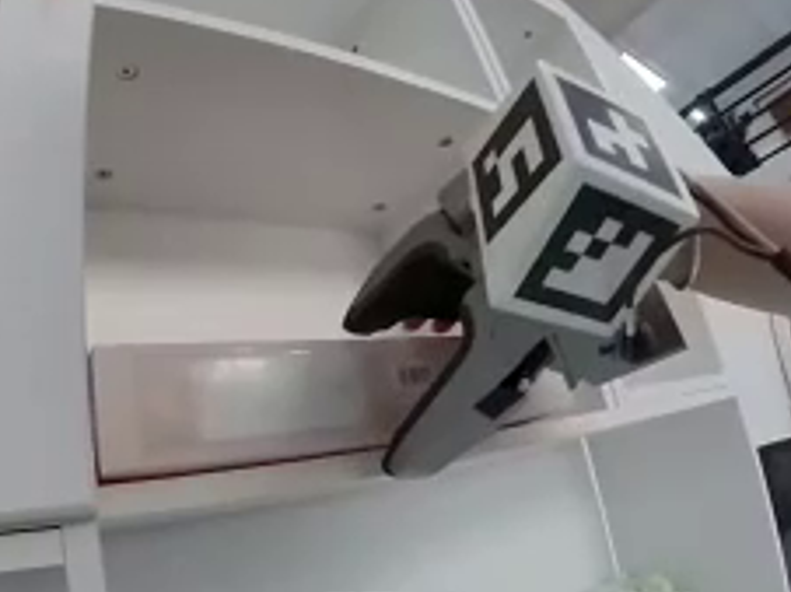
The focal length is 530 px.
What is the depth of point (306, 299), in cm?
56.7
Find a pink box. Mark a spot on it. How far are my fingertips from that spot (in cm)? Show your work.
Where the fingertips would meet: pixel (402, 583), depth ~ 11.0 cm
Pink box: pixel (176, 411), depth ~ 21.9 cm
Ahead = object depth - fingertip depth = 21.9 - 11.0 = 10.9 cm
Right of the fingertips ~ -9.0 cm
Down from the fingertips ~ -2.3 cm
Total distance = sqrt(ahead**2 + right**2 + down**2) = sqrt(10.9**2 + (-9.0)**2 + (-2.3)**2) = 14.3 cm
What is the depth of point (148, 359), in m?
0.218
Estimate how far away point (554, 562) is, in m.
0.626
